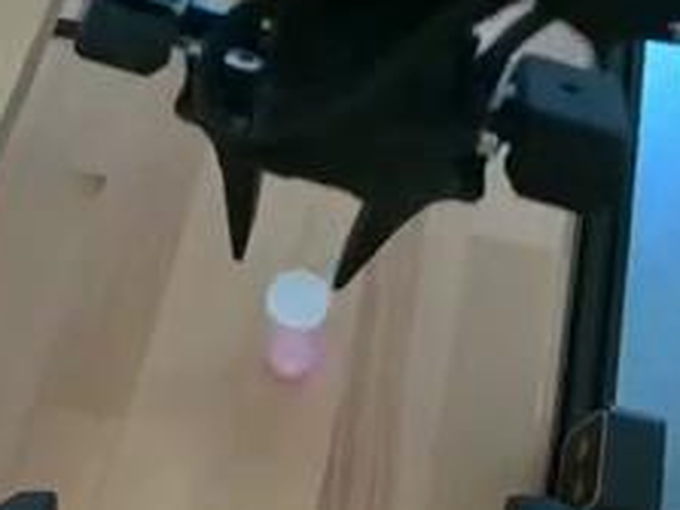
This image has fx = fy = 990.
Now determine: the pink bottle seen at x=294, y=322 or point x=394, y=291, which is farther from the camera?

point x=394, y=291

So how far is point x=254, y=77 from the pink bottle seen at x=294, y=322? Use millimeters. Digits only.

122

What distance separates point x=309, y=163 from the camera? Use millimeters. Digits only.

313

How far does the camera sit from point x=50, y=468? Use millimeters. Digits only.

425

Please report the distance between the lens and point x=254, y=77. Use millimeters. Digits only.

323

